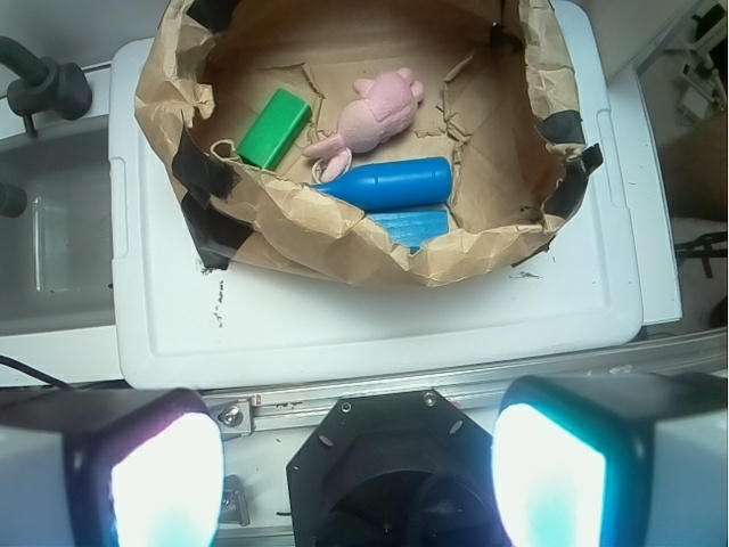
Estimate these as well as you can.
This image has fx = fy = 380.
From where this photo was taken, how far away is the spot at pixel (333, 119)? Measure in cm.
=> 30.1
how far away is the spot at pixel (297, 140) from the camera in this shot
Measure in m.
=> 0.299
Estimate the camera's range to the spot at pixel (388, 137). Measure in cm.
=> 28.9
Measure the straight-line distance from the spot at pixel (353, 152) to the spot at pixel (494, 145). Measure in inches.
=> 4.4
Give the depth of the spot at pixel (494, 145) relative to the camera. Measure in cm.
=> 28.9
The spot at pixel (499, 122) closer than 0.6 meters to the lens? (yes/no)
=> yes
